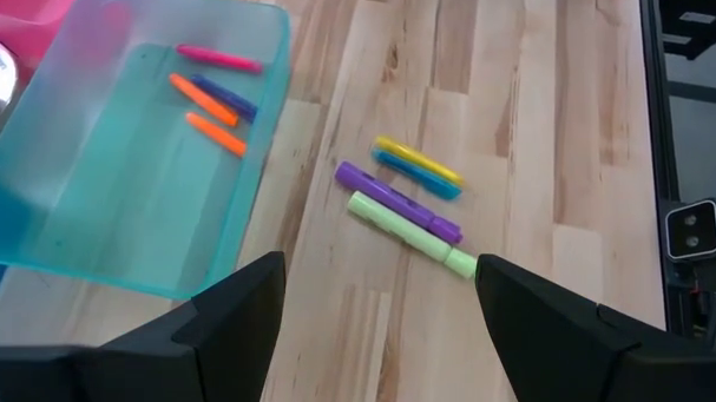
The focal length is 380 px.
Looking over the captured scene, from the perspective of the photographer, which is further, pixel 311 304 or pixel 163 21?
pixel 163 21

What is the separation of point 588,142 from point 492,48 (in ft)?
0.447

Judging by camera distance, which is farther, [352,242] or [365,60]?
[365,60]

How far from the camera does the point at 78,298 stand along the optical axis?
0.996ft

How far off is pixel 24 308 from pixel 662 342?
401mm

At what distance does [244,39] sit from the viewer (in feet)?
1.192

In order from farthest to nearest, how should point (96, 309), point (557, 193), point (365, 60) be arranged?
point (365, 60)
point (557, 193)
point (96, 309)

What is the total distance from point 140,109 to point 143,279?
166 mm

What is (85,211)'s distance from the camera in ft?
1.074

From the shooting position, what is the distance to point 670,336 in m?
0.065

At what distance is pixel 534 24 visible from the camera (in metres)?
0.420

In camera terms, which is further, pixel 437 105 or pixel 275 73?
pixel 437 105

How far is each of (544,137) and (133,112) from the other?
39.6cm

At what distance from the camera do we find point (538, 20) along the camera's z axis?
0.422m

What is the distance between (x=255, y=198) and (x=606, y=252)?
1.024 ft

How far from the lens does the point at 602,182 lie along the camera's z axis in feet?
1.166

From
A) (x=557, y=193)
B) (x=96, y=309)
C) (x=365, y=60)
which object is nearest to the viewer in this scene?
(x=96, y=309)

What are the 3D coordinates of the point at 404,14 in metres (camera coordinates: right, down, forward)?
(0.050, -0.203, 0.418)

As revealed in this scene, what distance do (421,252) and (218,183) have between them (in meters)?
0.190

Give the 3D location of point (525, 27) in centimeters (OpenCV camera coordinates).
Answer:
(18.3, -18.9, 41.8)

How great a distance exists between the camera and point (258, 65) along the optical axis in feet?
1.252

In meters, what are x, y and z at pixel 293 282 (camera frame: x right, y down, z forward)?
(-0.054, 0.067, 0.314)

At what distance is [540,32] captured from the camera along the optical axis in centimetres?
41.6
